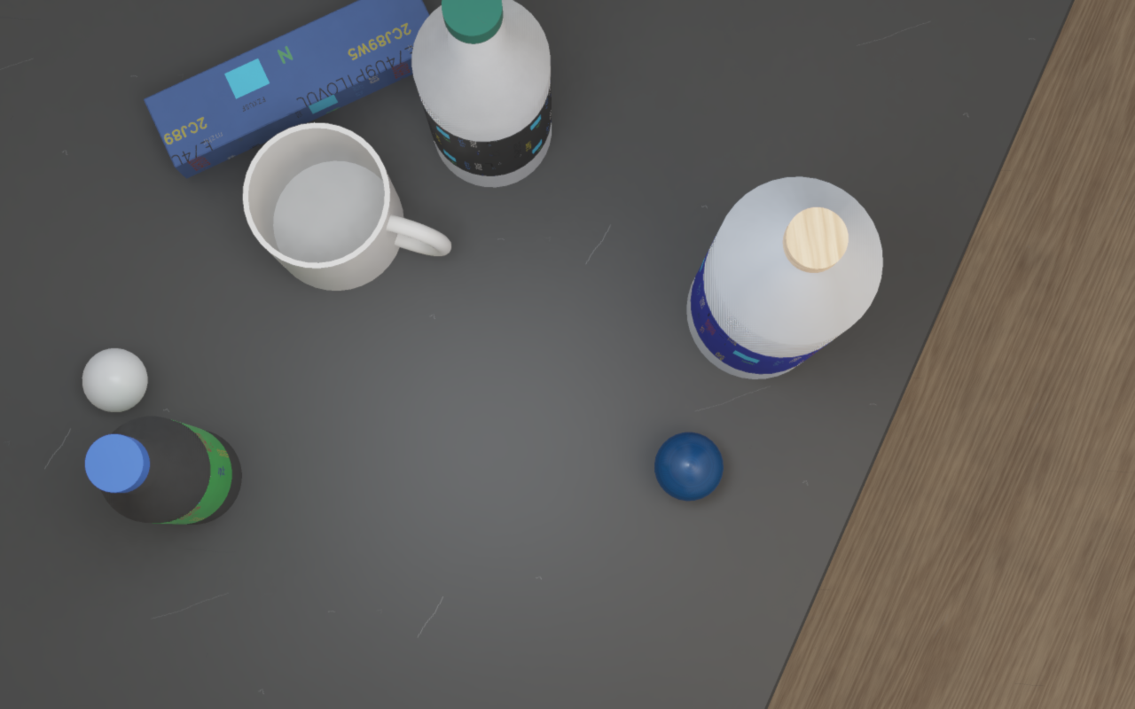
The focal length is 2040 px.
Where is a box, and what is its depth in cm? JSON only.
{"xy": [286, 82], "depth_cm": 126.4}
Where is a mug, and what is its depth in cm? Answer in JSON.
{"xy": [330, 208], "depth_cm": 129.4}
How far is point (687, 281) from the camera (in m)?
1.29
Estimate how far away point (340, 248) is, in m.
1.29
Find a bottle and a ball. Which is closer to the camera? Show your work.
Bottle: pixel (165, 471), depth ≈ 110.7 cm
Ball: pixel (688, 466), depth ≈ 124.1 cm
Depths: 110.7 < 124.1
Answer: bottle
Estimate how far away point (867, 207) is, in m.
1.30
